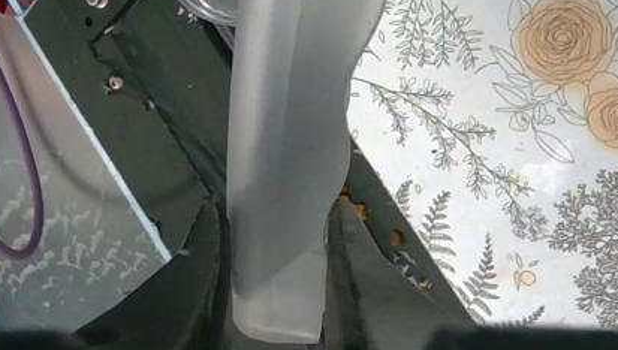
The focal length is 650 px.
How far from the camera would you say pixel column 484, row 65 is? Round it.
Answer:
Approx. 12 in
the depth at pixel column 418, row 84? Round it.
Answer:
Approx. 12 in
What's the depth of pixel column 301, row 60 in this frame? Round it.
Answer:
Approx. 4 in
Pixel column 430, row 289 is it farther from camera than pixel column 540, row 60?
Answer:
Yes
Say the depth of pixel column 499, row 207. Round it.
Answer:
Approx. 13 in
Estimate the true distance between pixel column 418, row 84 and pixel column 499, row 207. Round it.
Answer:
Approx. 3 in
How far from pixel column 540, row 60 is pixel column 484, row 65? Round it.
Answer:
Approx. 1 in
